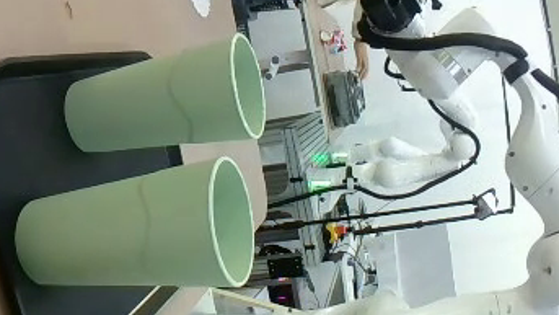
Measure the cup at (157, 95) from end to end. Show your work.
True span ≈ 16.4 cm
Edge pixels: (65, 105), (262, 84)
Span in the image = √((262 - 65)² + (105 - 84)²) = 198 px
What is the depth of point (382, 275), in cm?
276.1
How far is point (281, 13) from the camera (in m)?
2.717
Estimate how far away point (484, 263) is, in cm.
338.7
